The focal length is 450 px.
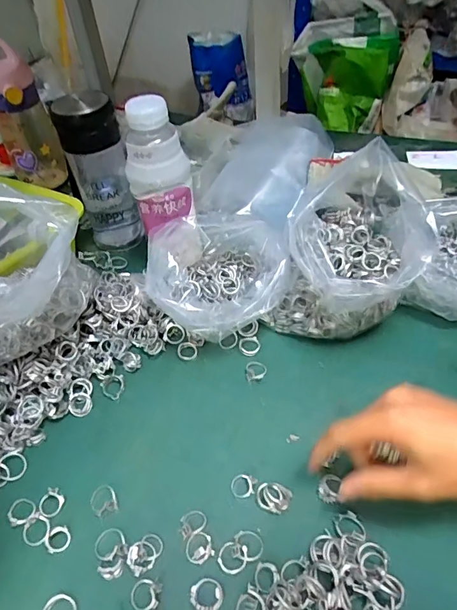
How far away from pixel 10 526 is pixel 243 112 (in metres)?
2.09

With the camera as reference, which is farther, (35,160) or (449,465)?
(35,160)

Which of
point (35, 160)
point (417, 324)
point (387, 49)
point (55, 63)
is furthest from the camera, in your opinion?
point (55, 63)

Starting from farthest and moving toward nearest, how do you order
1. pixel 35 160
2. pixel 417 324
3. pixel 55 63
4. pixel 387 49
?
pixel 55 63
pixel 387 49
pixel 35 160
pixel 417 324

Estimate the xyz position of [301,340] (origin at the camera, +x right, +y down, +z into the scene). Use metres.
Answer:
(0.075, 0.036, 0.461)

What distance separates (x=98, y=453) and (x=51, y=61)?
232.7 centimetres

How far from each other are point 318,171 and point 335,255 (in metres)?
0.23

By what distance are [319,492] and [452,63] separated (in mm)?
1722

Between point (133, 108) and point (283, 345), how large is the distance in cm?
27.1

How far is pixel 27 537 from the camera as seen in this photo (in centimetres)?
34.6

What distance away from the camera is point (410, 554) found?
32.0cm

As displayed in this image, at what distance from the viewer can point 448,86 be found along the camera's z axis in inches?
60.21

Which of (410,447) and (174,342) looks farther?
(174,342)

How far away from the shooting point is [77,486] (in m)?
0.37

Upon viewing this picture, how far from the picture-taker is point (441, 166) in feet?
2.27

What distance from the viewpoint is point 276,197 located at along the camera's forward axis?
1.957ft

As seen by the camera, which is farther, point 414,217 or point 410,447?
point 414,217

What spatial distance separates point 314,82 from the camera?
155.5 cm

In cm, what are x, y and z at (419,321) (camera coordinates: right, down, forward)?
(19.7, 1.7, 46.4)

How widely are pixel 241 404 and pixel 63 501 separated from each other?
169 millimetres

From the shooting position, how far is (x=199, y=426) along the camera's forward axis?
408 millimetres

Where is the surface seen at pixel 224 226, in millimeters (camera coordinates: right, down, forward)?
(-4, -84, 482)

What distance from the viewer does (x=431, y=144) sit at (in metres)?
0.72
